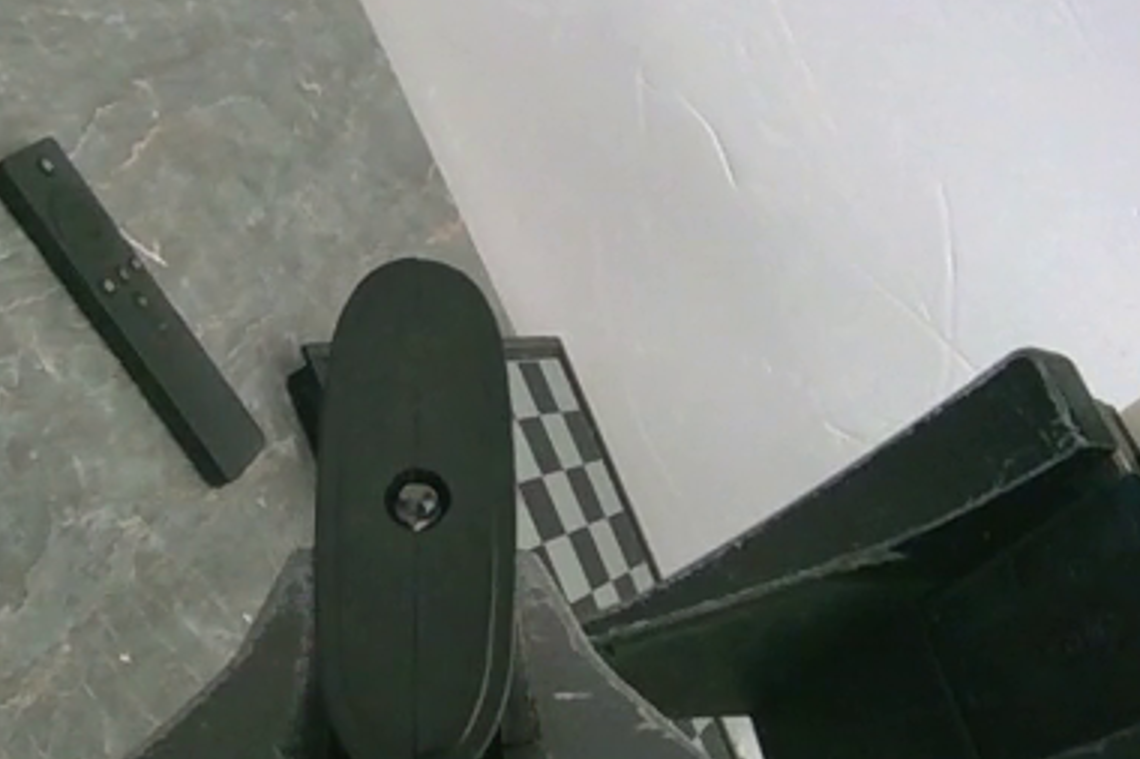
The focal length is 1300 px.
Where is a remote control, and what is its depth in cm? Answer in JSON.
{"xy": [40, 190], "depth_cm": 48.7}
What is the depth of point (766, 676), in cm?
24.0
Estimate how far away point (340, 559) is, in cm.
9.4
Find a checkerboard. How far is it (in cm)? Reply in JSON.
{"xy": [571, 505], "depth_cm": 76.1}
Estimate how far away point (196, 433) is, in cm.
50.8
